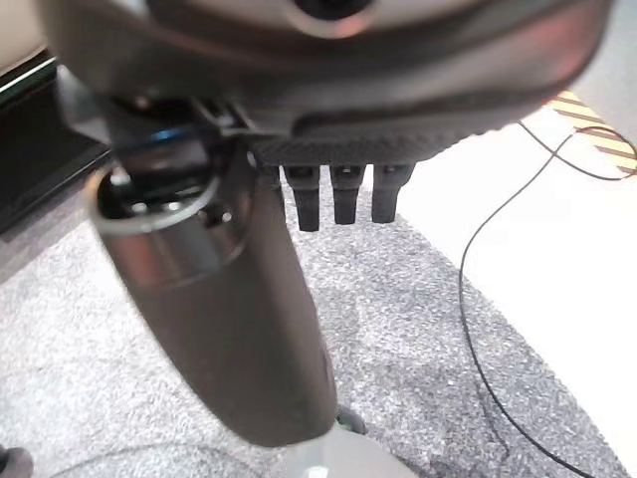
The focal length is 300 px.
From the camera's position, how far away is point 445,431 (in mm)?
458

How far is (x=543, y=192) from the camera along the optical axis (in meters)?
0.569

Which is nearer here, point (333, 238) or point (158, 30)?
point (158, 30)

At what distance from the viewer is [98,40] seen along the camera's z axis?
41 millimetres

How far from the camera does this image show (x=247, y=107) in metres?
0.052

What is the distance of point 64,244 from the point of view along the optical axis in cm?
61.8

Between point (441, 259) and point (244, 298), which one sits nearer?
point (244, 298)

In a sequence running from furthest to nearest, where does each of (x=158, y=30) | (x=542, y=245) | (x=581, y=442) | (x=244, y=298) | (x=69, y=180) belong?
(x=69, y=180)
(x=542, y=245)
(x=581, y=442)
(x=244, y=298)
(x=158, y=30)

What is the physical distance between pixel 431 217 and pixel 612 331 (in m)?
0.330

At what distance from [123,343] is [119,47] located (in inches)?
24.15

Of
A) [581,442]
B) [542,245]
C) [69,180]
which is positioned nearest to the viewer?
[581,442]

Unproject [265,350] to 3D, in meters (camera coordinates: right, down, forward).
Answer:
(-0.013, 0.026, 0.074)

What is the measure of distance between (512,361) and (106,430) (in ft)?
2.155

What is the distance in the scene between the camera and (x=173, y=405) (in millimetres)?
488

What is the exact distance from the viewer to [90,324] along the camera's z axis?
548 mm

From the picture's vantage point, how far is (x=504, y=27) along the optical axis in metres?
0.044

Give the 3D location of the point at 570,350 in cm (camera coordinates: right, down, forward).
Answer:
(39.5, 16.2, 46.3)

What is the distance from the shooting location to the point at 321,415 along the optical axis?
9.9 cm

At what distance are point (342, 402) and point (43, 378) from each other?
51.2cm

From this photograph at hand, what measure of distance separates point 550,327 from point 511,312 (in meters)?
0.058

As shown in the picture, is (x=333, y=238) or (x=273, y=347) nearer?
(x=273, y=347)

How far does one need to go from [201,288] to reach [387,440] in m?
0.508

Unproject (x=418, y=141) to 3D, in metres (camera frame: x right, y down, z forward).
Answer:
(0.022, -0.023, 0.066)
